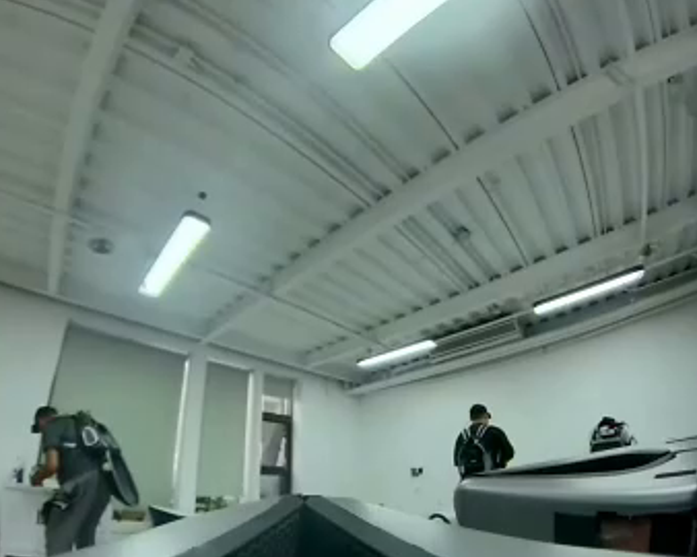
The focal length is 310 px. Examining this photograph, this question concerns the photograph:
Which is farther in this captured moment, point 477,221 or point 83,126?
point 477,221

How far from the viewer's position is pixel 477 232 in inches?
102.96

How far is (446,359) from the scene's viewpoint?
14.262 ft

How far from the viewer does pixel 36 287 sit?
2.279 metres

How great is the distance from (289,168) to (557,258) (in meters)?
2.550

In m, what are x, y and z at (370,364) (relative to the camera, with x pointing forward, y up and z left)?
(4.226, -1.179, -0.317)

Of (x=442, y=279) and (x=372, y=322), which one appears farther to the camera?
(x=372, y=322)

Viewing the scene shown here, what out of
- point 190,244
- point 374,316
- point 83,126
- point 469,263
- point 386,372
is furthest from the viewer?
point 386,372

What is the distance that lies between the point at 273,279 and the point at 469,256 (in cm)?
184.2

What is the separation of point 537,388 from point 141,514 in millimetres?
5078

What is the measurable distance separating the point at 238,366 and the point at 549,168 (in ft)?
13.524

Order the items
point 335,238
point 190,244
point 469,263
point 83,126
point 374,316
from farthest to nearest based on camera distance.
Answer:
point 374,316
point 469,263
point 335,238
point 190,244
point 83,126

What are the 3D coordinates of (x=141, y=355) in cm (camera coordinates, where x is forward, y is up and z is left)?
(312.4, -85.5, 246.0)

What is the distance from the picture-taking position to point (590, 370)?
11.286 feet

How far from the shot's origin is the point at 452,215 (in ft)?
8.018

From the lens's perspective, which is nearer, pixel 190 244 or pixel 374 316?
pixel 190 244

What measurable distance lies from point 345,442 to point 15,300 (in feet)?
16.832

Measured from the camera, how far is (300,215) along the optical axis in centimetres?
234.0

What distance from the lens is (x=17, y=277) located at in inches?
84.67

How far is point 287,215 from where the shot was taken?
2.326m

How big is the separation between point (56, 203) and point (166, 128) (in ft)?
3.128

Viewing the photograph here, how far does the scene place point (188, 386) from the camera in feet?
11.008

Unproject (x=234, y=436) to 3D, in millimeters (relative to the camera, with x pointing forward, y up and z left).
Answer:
(3610, -2093, 1511)
